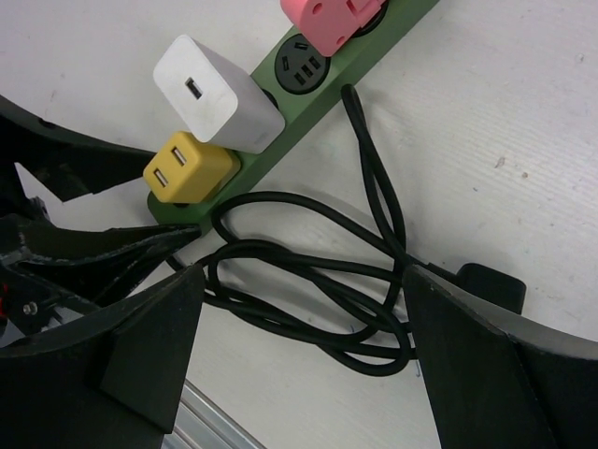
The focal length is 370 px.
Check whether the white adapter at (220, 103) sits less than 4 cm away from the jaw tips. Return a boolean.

False

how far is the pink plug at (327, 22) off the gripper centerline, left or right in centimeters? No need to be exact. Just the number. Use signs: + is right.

1

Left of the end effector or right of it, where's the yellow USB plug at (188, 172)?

left

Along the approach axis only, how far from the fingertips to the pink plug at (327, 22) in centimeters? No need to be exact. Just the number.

11

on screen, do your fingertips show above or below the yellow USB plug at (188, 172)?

Below

